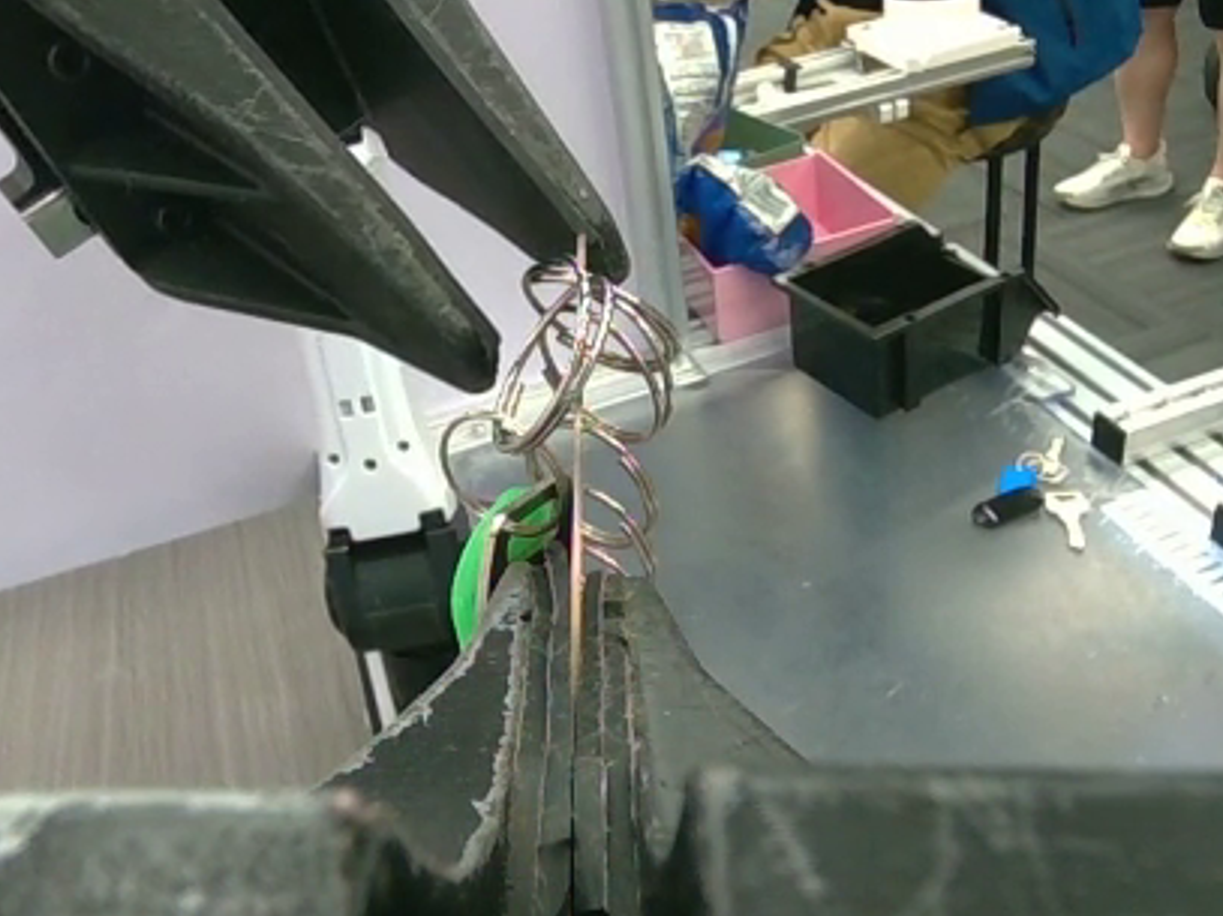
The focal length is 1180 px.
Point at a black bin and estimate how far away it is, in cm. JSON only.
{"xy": [893, 334], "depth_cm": 81.6}
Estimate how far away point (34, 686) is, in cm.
75.8
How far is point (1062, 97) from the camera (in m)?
1.52
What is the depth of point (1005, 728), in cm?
62.0
